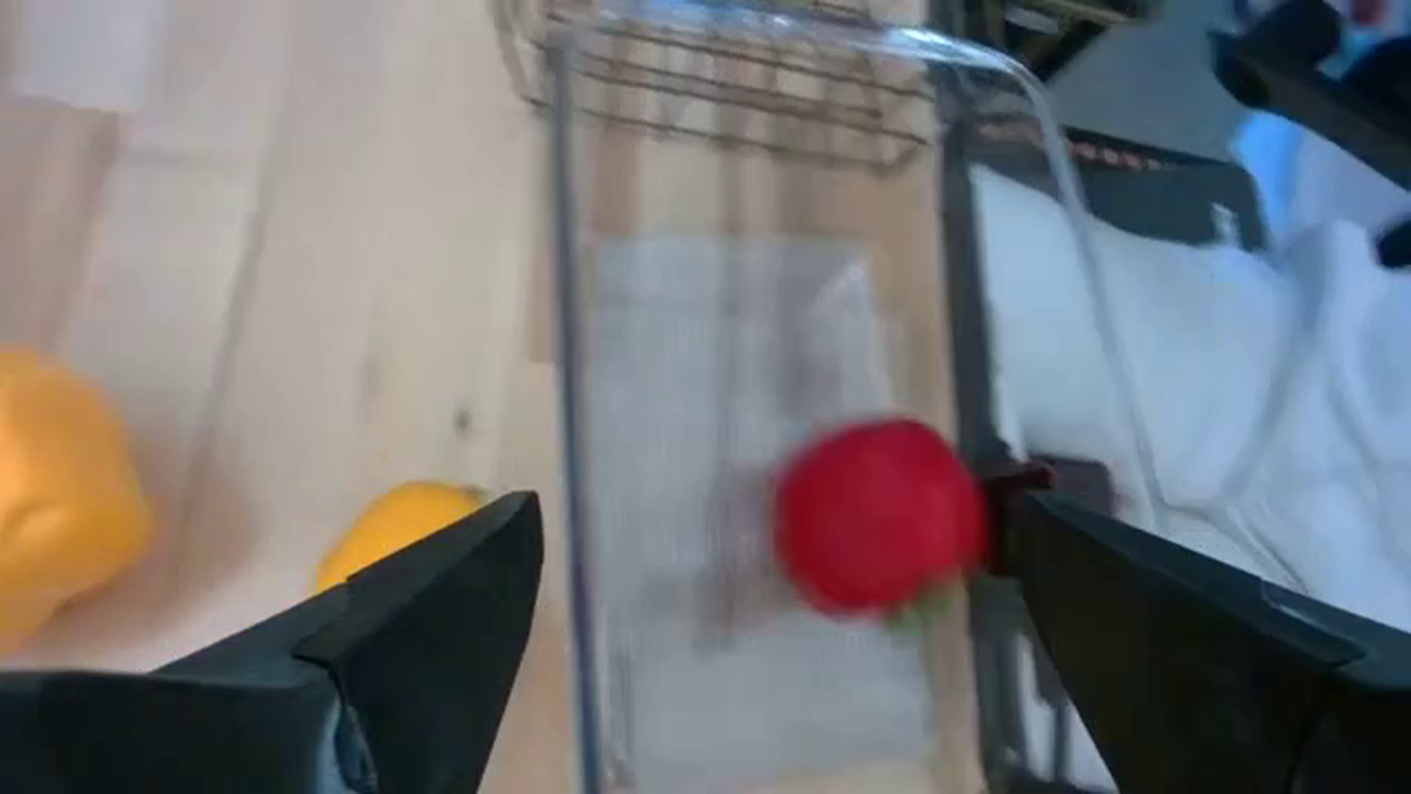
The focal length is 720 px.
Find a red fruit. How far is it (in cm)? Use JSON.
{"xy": [878, 503], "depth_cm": 23.2}
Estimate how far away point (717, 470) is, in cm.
26.7
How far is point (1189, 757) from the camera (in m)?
0.07
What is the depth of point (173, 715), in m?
0.04
